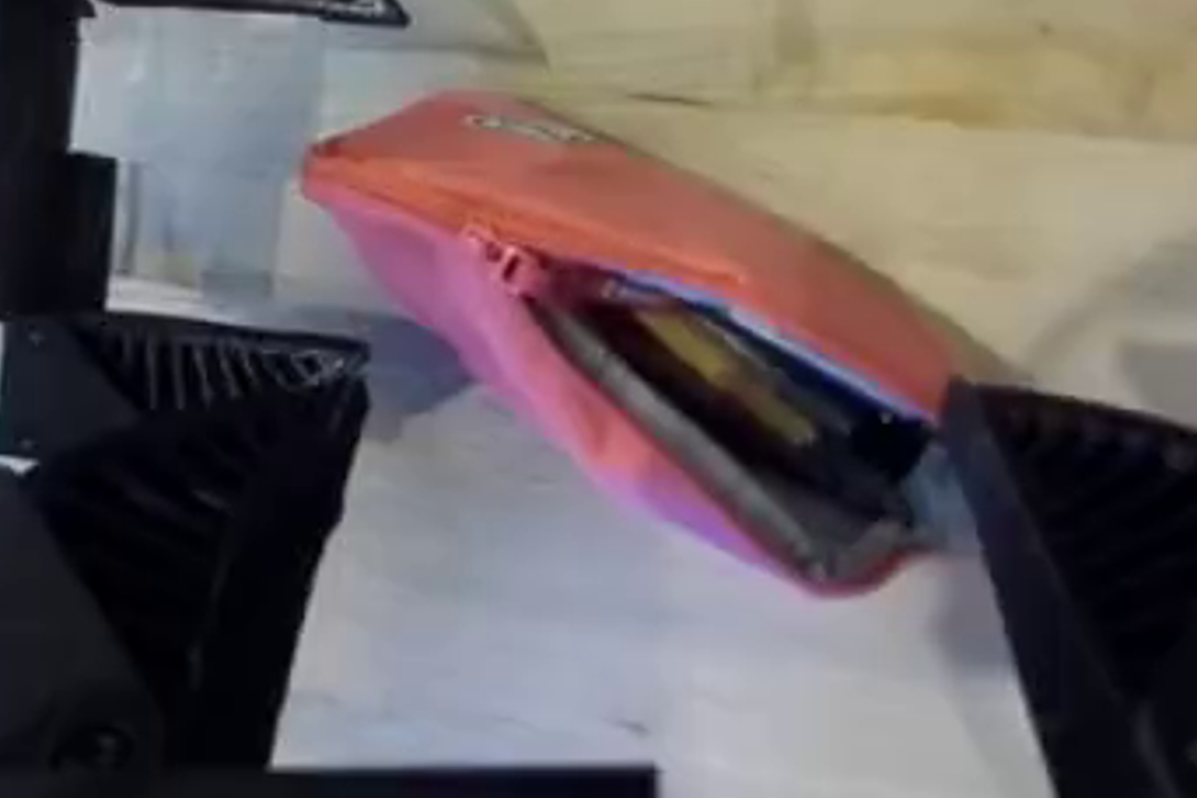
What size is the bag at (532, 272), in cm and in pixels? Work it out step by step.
True span ~ 19.8 cm
Edge pixels: (305, 159), (913, 463)
Span in pixels = sqrt((913 - 305)**2 + (463 - 159)**2) = 680 px
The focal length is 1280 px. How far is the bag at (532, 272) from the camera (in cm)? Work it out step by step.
Distance = focal length * true span / span in pixels = 1280 * 19.8 / 680 = 37.3 cm
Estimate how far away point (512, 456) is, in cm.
44.8
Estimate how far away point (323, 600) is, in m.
0.470
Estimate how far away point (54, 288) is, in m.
0.383
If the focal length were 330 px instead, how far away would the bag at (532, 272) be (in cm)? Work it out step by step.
Distance = focal length * true span / span in pixels = 330 * 19.8 / 680 = 9.6 cm
